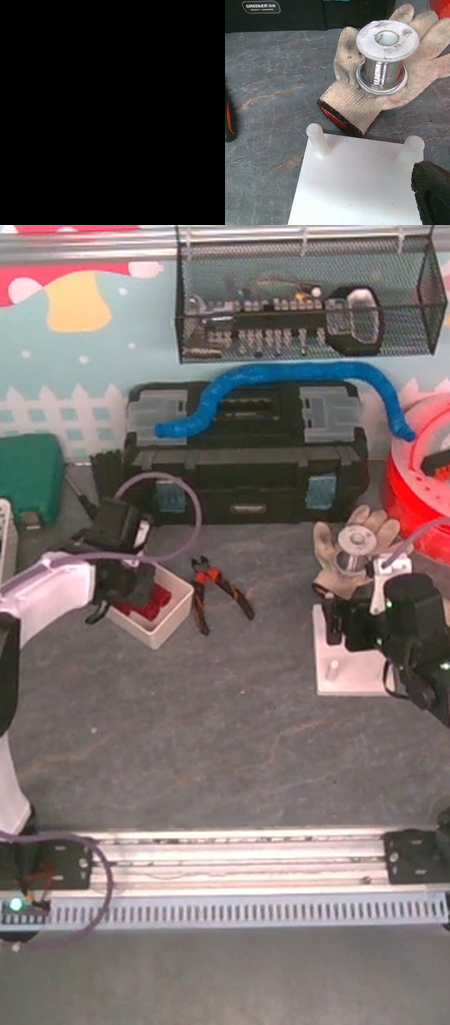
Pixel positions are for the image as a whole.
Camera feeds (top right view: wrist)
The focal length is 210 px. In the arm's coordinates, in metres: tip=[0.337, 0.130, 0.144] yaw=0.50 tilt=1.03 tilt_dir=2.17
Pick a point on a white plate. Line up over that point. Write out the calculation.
White plate: pixel (354, 190)
Going straight down, the gripper lands at: (333, 203)
Error right in the image ≈ 0.020 m
Error up in the image ≈ 0.012 m
Image right, in the arm's axes = (cos(yaw), sin(yaw)) = (cos(0.50), sin(0.50)) = (0.878, 0.479)
Image up, in the arm's axes = (-sin(yaw), cos(yaw)) = (-0.479, 0.878)
Move = error right · image right + error up · image up = 0.020 · (0.878, 0.479) + 0.012 · (-0.479, 0.878) = (0.012, 0.020) m
New position = tip + move = (0.337, 0.130) + (0.012, 0.020) = (0.349, 0.150) m
Length of the move = √(0.012² + 0.020²) = 0.023 m
Lined up already (within 0.02 m)? 0.023 ≥ 0.02, so no
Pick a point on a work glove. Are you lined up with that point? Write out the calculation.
Work glove: pixel (358, 103)
Going straight down, the gripper lands at: (333, 203)
Error right in the image ≈ 0.034 m
Error up in the image ≈ 0.107 m
Image right, in the arm's axes = (cos(yaw), sin(yaw)) = (cos(0.50), sin(0.50)) = (0.878, 0.479)
Image up, in the arm's axes = (-sin(yaw), cos(yaw)) = (-0.479, 0.878)
Move = error right · image right + error up · image up = 0.034 · (0.878, 0.479) + 0.107 · (-0.479, 0.878) = (-0.021, 0.110) m
New position = tip + move = (0.337, 0.130) + (-0.021, 0.110) = (0.316, 0.240) m
Length of the move = √((-0.021)² + 0.110²) = 0.112 m
Lined up (within 0.02 m)? 0.112 ≥ 0.02, so no
